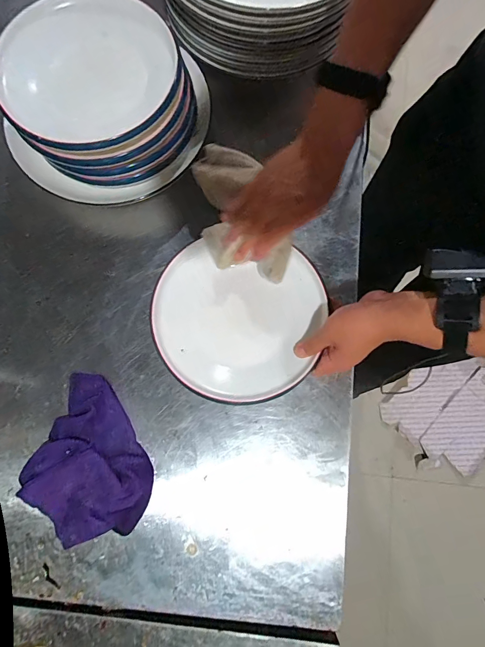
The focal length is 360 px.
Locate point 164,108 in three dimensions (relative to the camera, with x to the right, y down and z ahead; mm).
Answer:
(-98, -273, 452)

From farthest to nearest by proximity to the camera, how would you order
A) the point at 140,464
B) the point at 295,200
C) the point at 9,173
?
1. the point at 9,173
2. the point at 140,464
3. the point at 295,200

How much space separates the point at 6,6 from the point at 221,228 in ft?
1.978

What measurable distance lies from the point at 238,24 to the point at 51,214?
37.9 cm

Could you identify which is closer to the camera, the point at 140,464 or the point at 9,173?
the point at 140,464

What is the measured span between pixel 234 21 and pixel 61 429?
58.1 centimetres

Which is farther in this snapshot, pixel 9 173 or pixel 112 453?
pixel 9 173

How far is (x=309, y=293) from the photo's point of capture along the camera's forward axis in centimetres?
48.5

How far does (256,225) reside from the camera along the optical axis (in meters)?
0.448

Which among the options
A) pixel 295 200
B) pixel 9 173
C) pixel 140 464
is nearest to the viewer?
pixel 295 200

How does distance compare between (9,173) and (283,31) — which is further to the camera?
(9,173)

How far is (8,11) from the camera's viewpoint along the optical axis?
637 millimetres

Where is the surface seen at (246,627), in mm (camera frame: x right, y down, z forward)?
(5, 376, 441)

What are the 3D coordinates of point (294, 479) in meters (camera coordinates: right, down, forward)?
(0.070, 0.210, 0.480)

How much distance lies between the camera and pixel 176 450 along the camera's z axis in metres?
0.482

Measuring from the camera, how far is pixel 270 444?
0.487 metres

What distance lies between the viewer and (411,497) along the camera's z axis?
4.474 ft

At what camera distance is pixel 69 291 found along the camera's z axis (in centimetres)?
53.5

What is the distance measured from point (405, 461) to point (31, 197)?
132.2 centimetres

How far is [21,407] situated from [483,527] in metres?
1.517

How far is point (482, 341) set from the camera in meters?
0.325

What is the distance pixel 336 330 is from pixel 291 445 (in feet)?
0.585

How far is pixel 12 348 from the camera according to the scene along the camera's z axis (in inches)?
20.19
